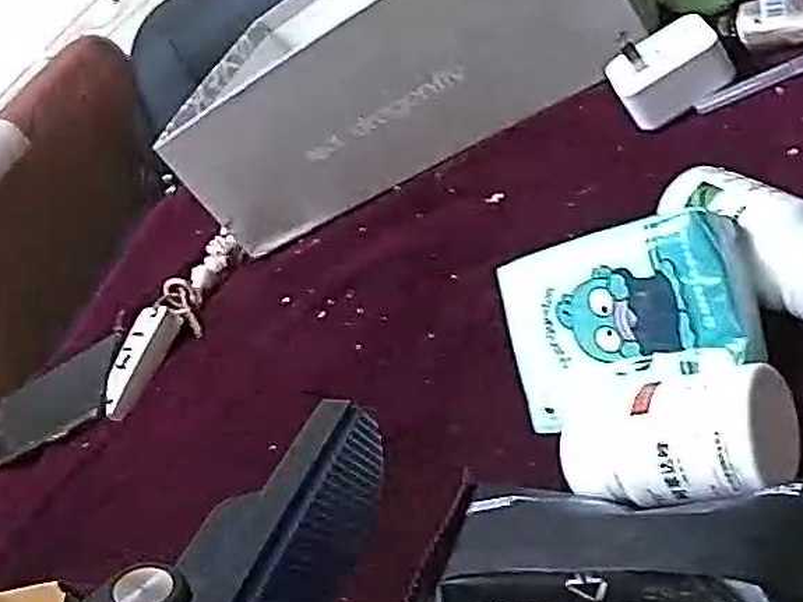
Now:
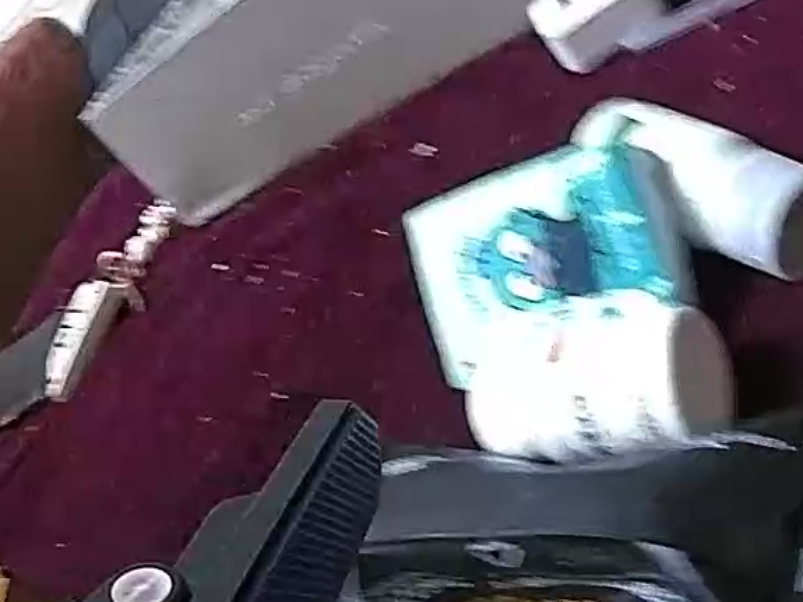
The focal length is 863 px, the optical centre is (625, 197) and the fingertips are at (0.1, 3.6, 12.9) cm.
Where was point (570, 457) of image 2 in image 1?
[651, 501]
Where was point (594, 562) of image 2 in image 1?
[673, 596]
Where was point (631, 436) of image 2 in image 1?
[710, 483]
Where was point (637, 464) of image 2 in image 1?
[714, 508]
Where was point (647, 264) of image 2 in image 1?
[724, 323]
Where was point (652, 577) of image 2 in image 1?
out of view
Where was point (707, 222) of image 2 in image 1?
[781, 286]
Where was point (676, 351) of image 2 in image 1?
[753, 406]
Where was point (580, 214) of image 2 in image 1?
[660, 273]
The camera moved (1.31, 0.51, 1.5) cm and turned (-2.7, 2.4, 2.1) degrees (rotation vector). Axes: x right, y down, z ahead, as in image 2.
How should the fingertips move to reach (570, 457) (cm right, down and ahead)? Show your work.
Match in image 1: (651, 501)
Lens distortion: too large to triangulate
Depth ≈ 18.6 cm
Right of the camera ≈ -1.2 cm
Down from the camera ≈ 5.8 cm
Offset = (right, down, depth) − fingertips = (-1.2, 5.8, 18.6) − (0.1, 3.6, 12.9) = (-1.3, 2.2, 5.7) cm
If I closed now, would that point be between the fingertips? no
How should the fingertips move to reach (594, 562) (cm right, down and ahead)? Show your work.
Match in image 1: (673, 596)
Lens distortion: too large to triangulate
Depth ≈ 15.6 cm
Right of the camera ≈ -0.6 cm
Down from the camera ≈ 7.0 cm
Offset = (right, down, depth) − fingertips = (-0.6, 7.0, 15.6) − (0.1, 3.6, 12.9) = (-0.7, 3.4, 2.7) cm
If I closed now, would that point be between the fingertips? no
